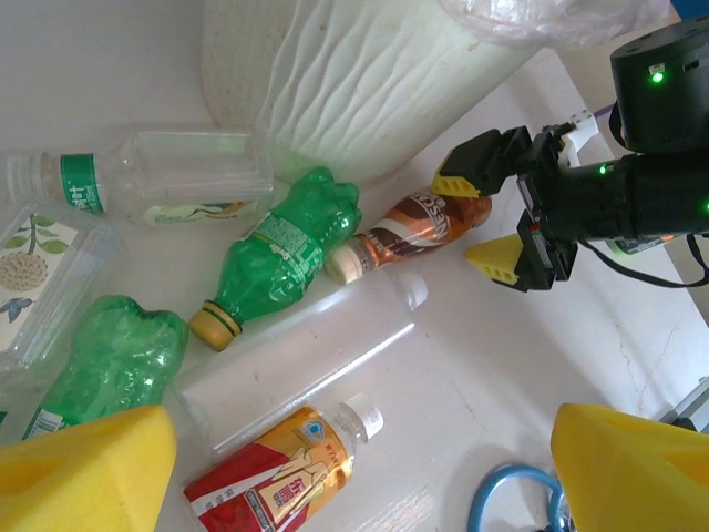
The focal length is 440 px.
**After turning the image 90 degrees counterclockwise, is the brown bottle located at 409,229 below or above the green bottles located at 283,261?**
above

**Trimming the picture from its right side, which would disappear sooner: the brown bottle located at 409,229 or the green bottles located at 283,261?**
the brown bottle

